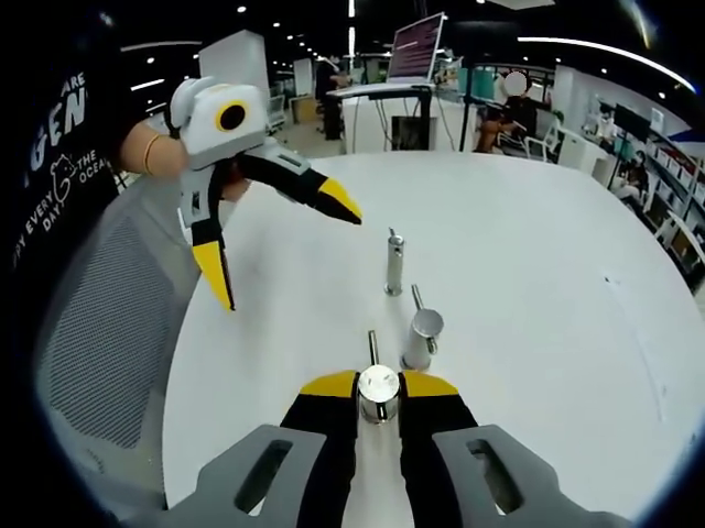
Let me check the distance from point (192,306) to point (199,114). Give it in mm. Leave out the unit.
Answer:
215
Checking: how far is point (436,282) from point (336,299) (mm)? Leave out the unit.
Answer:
105
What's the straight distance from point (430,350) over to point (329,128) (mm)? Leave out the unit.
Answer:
3756
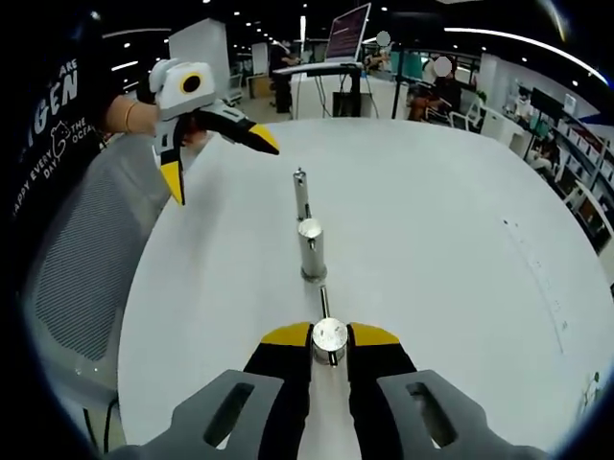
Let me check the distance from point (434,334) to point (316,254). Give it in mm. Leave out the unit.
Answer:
132
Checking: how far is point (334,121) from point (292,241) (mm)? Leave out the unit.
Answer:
447
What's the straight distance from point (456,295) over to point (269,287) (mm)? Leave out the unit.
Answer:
193
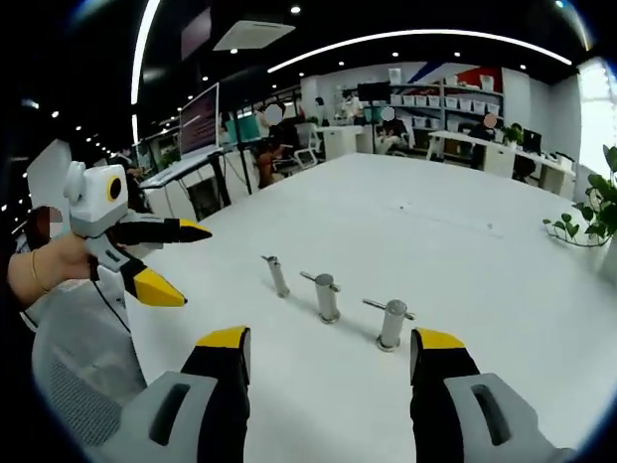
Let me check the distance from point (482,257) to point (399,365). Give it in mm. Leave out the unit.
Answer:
248
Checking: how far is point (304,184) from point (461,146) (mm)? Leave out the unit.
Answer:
4010
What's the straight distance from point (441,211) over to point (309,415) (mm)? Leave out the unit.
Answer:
479
